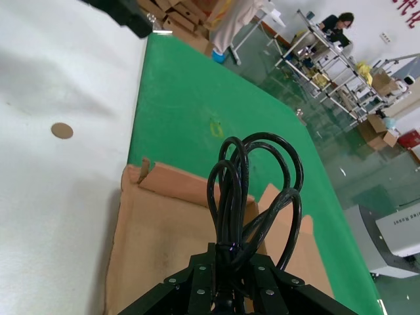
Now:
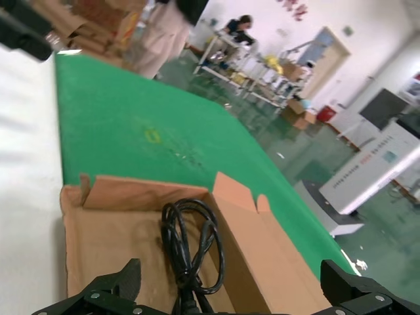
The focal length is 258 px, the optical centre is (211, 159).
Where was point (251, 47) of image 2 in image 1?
[343, 49]
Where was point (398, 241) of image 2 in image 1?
out of view
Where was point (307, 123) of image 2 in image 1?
[384, 144]
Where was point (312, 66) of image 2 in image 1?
[410, 83]
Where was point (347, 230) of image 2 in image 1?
[396, 274]
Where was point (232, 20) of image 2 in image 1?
[331, 16]
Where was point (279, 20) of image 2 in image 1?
[386, 23]
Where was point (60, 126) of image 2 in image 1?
[137, 104]
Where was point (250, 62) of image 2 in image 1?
[338, 64]
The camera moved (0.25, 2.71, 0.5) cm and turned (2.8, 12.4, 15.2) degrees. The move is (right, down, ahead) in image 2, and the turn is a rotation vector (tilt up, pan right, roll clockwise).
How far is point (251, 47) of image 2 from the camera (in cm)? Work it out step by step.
Match in image 1: (343, 49)
Lens distortion: small
Corrected for the turn = (343, 49) rotated by (-2.8, -12.4, -15.2) degrees = (249, 50)
Shift in y = 50 - 47 = 3 px, too small to triangulate
Depth by eye ≈ 447.9 cm
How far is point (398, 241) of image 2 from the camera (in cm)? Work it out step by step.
Match in image 1: out of view, so can't triangulate
Depth by eye ≈ 342.4 cm
